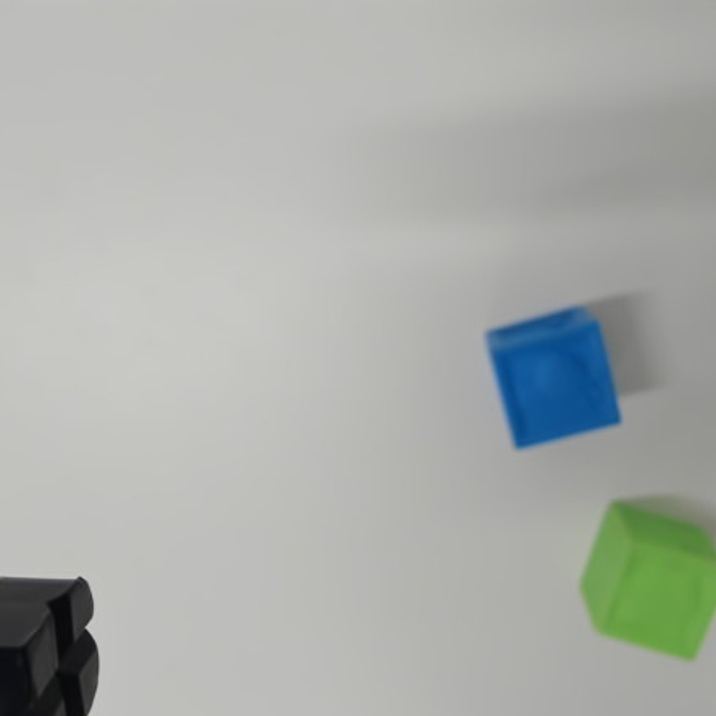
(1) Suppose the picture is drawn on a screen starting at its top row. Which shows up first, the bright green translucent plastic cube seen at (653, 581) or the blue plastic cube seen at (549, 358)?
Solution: the blue plastic cube
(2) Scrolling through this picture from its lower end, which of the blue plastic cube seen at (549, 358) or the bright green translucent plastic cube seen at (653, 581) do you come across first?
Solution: the bright green translucent plastic cube
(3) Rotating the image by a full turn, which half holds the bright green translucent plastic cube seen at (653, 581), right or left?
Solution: right
